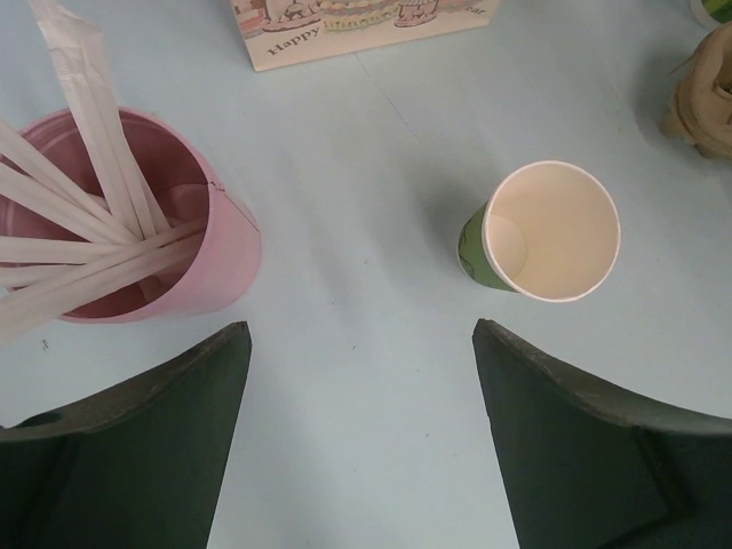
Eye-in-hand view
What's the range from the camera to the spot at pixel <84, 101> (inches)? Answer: about 7.3 in
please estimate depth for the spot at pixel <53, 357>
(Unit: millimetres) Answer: about 345 mm
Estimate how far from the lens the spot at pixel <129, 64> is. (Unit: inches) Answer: about 14.2 in
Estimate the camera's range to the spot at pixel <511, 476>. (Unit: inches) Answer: about 4.6 in
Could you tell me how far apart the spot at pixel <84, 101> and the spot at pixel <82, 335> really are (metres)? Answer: about 0.228 m
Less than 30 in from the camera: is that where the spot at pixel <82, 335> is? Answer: yep
